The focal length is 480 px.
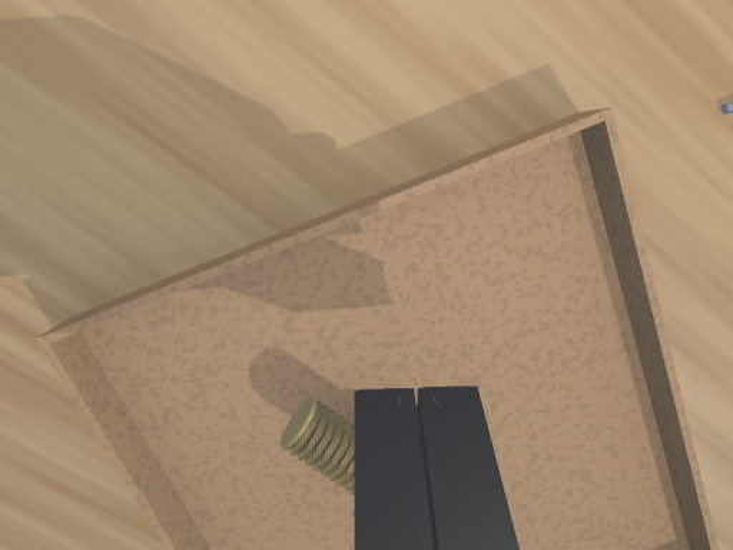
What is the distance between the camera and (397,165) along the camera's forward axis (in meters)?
0.129

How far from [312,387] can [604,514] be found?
0.105 meters

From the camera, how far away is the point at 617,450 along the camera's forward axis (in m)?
0.151

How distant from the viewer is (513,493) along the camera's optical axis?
0.154 metres

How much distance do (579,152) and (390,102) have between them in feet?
0.169

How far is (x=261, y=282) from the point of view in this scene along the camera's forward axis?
13.2 centimetres

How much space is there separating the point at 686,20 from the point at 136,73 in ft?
0.458

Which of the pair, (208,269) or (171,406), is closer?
(208,269)

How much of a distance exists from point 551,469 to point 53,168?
16.7 cm

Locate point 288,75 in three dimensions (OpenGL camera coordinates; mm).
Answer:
(-20, 50, -122)

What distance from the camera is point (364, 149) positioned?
12.7 centimetres

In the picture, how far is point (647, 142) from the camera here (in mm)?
131

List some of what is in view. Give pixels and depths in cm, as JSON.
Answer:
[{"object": "tray", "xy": [410, 311], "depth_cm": 13.6}]

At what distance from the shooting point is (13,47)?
11.7cm

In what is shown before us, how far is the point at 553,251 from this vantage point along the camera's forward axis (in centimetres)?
13.4

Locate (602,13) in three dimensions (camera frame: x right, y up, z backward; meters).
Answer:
(0.059, 0.066, -0.122)

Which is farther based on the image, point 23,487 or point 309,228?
point 23,487
